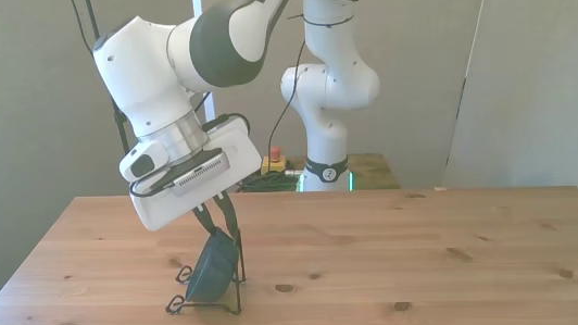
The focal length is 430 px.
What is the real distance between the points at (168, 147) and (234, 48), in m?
0.151
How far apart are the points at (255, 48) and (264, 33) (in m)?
0.038
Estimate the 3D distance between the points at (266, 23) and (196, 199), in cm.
25.8
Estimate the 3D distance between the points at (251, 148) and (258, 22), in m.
0.172
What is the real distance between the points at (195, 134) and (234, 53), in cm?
12.1
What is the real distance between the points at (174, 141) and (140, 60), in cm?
10.6
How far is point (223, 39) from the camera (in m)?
0.505
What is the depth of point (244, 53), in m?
0.520
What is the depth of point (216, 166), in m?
0.623
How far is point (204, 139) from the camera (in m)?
0.598
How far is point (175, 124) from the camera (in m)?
0.558
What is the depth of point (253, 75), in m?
0.553
